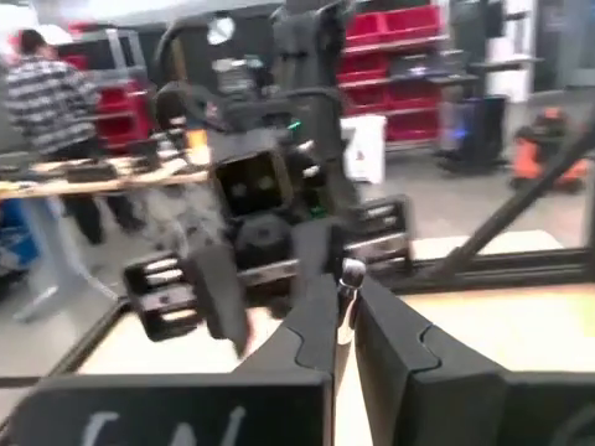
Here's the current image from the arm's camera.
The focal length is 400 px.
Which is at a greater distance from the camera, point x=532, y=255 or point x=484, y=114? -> Point x=484, y=114
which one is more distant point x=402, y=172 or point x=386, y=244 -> Point x=402, y=172
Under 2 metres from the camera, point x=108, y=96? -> No
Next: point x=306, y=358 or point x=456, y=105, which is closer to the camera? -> Point x=306, y=358
